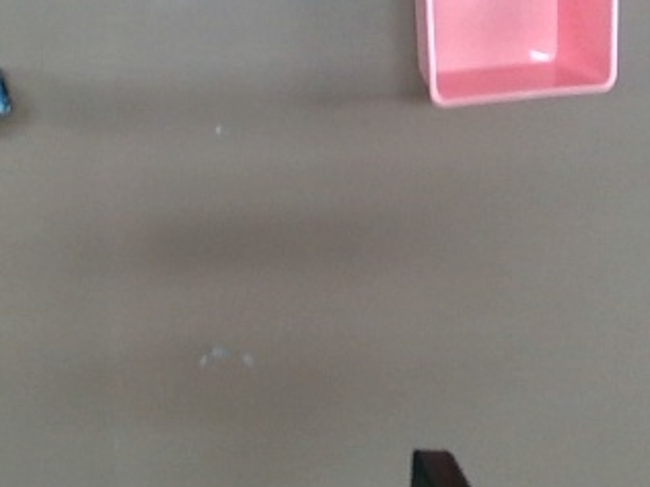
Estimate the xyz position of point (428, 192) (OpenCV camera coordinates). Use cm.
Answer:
(7.1, -3.7, 56.7)

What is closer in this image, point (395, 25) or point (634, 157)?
point (395, 25)

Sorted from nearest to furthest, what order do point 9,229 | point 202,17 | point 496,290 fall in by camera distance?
point 202,17, point 9,229, point 496,290

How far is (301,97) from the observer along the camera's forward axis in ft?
1.757

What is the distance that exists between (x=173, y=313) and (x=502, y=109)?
273 millimetres

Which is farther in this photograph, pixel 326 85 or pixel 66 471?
pixel 66 471

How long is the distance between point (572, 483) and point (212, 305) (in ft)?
1.042

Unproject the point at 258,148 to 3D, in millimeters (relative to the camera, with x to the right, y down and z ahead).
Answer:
(-47, -66, 545)

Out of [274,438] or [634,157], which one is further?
[274,438]

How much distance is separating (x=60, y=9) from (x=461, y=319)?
35.8 cm

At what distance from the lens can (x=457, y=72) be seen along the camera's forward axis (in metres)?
0.534

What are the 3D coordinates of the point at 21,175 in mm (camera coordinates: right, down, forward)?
(-212, -47, 536)

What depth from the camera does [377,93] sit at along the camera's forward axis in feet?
1.770

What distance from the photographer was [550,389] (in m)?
0.629

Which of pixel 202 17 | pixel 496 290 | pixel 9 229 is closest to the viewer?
pixel 202 17

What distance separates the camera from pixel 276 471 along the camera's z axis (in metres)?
0.634

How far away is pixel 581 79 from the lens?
0.502 meters

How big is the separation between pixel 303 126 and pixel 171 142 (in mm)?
91

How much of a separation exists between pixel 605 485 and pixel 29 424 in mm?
450

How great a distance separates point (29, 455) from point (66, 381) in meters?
0.072

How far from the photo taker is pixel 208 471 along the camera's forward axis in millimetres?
629

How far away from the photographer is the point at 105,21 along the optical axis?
506mm

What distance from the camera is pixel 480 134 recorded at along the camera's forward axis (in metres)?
0.556
